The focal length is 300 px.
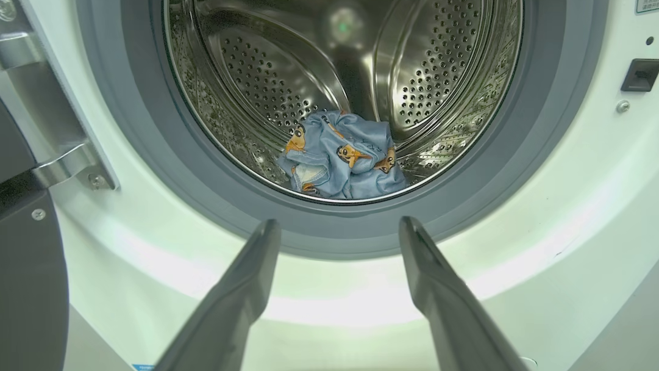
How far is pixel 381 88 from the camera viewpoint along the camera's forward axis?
21.30 inches

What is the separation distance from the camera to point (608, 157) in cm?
21.3

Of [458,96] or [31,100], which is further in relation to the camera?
[458,96]

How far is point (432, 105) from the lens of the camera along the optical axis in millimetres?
561

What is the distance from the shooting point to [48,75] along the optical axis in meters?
0.190

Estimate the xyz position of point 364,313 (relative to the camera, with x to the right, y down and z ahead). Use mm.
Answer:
(37, 135, 317)

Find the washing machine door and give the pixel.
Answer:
(8, 278)

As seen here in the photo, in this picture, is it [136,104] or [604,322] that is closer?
[136,104]

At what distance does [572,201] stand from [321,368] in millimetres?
328

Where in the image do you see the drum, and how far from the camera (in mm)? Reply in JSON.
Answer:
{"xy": [355, 68], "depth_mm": 525}

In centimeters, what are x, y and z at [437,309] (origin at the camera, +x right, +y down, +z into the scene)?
(2.7, 3.1, 7.3)

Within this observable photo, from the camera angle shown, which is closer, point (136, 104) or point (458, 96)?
point (136, 104)

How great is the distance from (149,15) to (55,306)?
21.1cm

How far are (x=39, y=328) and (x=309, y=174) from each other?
0.862 ft

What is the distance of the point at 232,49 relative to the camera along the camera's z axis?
1.730 feet

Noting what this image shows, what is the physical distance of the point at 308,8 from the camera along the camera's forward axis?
0.478 metres

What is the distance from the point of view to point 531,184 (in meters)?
0.233

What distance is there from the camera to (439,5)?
0.465 m

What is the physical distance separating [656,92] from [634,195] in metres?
0.080
